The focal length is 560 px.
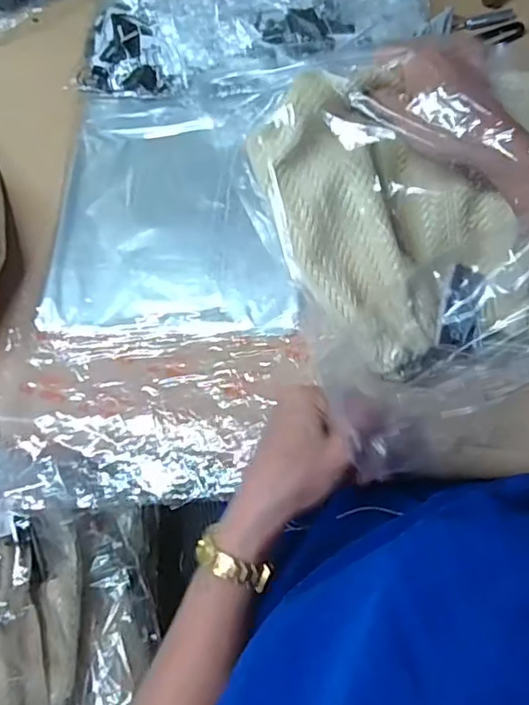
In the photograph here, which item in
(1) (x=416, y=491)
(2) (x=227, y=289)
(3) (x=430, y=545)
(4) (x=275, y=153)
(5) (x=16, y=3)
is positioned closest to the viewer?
(3) (x=430, y=545)

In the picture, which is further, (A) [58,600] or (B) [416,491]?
(A) [58,600]

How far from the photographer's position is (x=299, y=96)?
0.362m

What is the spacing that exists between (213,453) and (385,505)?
143 mm

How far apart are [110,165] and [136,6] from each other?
0.544 feet

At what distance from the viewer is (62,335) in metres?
0.508

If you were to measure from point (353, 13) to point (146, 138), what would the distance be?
25.5 cm

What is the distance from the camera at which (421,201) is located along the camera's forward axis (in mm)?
411

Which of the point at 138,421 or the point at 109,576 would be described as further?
the point at 109,576

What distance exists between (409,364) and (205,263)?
0.213 meters

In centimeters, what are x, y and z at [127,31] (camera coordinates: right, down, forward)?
(-13.7, -32.7, 56.0)

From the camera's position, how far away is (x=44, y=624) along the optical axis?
509 mm

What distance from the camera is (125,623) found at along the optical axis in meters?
0.523

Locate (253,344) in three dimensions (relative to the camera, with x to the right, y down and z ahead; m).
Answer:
(-0.007, -0.008, 0.483)

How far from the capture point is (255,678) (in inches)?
11.31

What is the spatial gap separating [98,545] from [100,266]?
0.256m

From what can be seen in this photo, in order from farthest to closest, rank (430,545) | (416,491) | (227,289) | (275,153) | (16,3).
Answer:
(16,3) → (227,289) → (416,491) → (275,153) → (430,545)

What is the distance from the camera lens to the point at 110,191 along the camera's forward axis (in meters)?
0.546

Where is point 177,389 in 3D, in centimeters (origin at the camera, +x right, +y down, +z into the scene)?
(-6.8, 2.8, 47.8)

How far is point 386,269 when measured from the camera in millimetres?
393

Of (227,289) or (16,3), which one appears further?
(16,3)

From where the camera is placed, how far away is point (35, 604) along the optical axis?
1.667 ft
